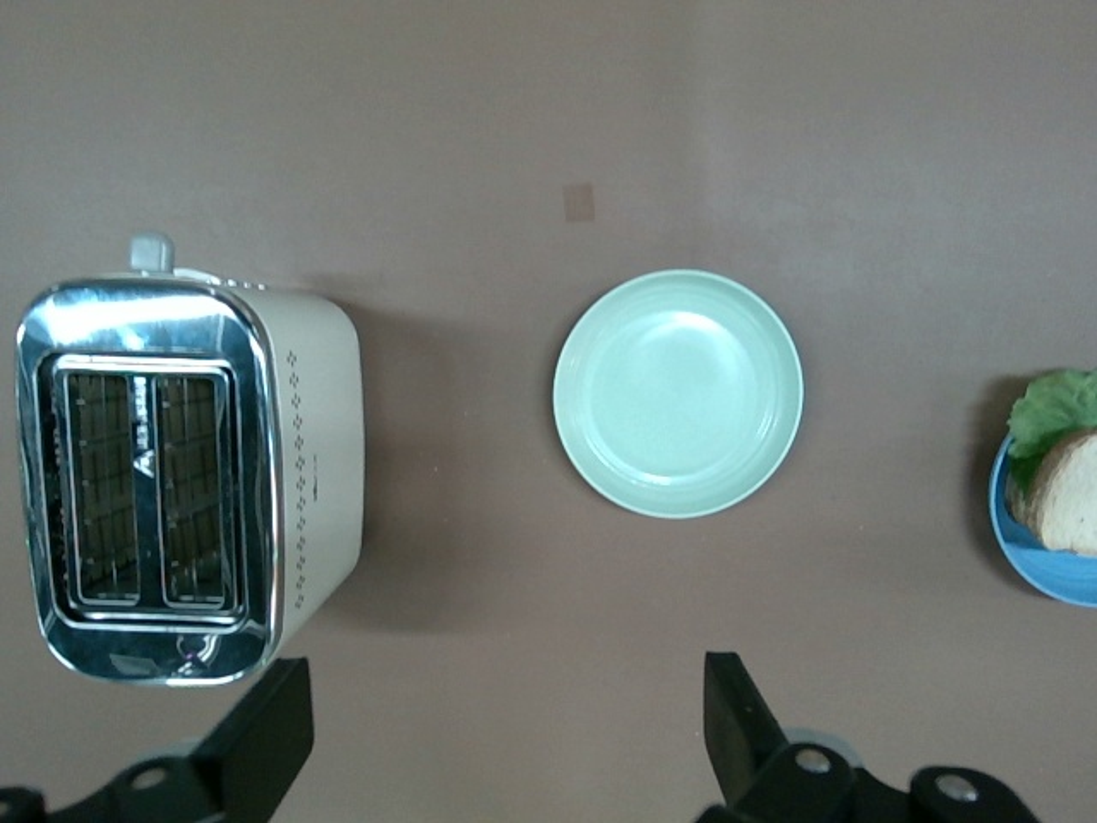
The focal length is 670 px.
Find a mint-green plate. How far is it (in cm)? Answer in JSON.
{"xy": [681, 391], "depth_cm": 54.4}
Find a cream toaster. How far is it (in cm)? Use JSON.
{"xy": [191, 482], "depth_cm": 41.0}
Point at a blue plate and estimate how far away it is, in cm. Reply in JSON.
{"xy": [1029, 556], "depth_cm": 55.3}
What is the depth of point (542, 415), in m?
0.558
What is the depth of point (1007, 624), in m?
0.573
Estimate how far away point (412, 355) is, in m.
0.554
